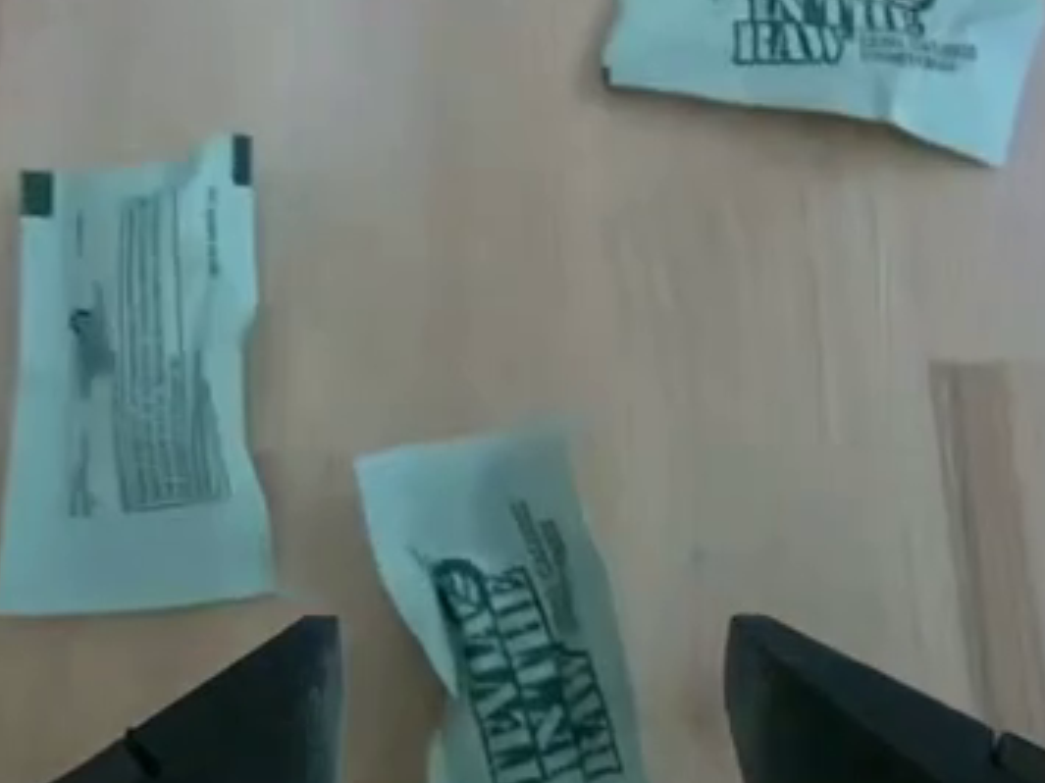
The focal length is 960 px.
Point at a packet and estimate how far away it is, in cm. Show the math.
Location: (133, 528)
Opposite edges: (19, 381), (242, 370)
Apparent size = √((242 − 19)² + (381 − 370)²) = 223 px
True size ≈ 3.0 cm
Distance = focal length × true size / apparent size = 960 × 3.0 / 223 = 12.9 cm
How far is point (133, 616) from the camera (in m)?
0.118
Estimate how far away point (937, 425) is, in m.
0.128
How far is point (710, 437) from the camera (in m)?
0.127
